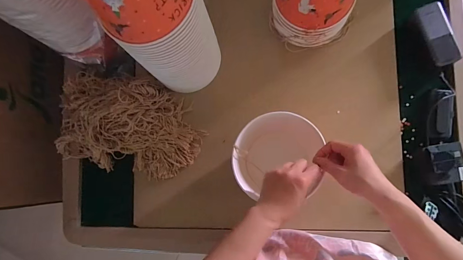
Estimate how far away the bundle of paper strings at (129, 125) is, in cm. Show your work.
Edges: (62, 111), (204, 134)
Actual size ~ 32.9 cm
Size in the image = sqrt((204 - 62)**2 + (134 - 111)**2) = 144 px
Focal length ~ 270 px
Depth = focal length * actual size / size in the image = 270 * 32.9 / 144 = 61.7 cm
